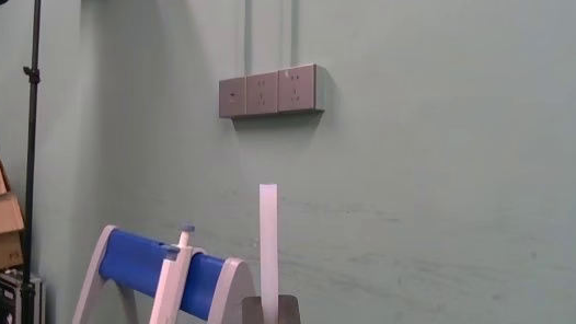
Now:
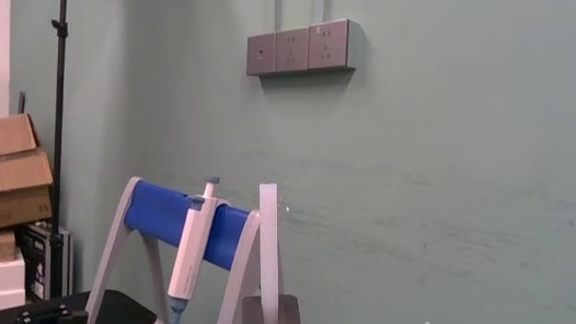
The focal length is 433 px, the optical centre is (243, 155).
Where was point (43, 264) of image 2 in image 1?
[13, 314]
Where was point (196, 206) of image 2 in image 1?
[171, 256]
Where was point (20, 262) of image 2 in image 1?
out of view
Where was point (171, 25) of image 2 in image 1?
[143, 69]
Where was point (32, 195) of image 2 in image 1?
[2, 242]
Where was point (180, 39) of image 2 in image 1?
[152, 83]
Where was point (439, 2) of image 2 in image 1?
[399, 48]
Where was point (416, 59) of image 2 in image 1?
[380, 101]
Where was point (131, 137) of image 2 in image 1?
[105, 180]
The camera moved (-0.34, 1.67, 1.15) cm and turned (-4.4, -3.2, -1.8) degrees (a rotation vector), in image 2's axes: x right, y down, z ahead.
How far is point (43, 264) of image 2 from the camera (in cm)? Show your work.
Same point in image 1: (13, 314)
Lens distortion: small
With the camera's turn undone = (13, 314) rotated by (4.4, 3.2, 1.8) degrees = (44, 267)
Shift in y = 267 - 264 = 3 px, too small to triangulate
Depth by eye ≈ 164.9 cm
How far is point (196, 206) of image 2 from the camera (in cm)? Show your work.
Same point in image 1: (171, 256)
Lens distortion: small
With the camera's turn undone = (171, 256) rotated by (4.4, 3.2, 1.8) degrees = (194, 219)
Shift in y = 219 - 206 = 13 px
Pixels from centre = 219 - 155 = 64 px
Depth = (focal length * move down - pixels from centre * move ahead) / shift = (433 * 1.67 - 64 * 1.15) / 13 = (723.11 - 73.6) / 13 = 649.51 / 13 = 50.0 cm
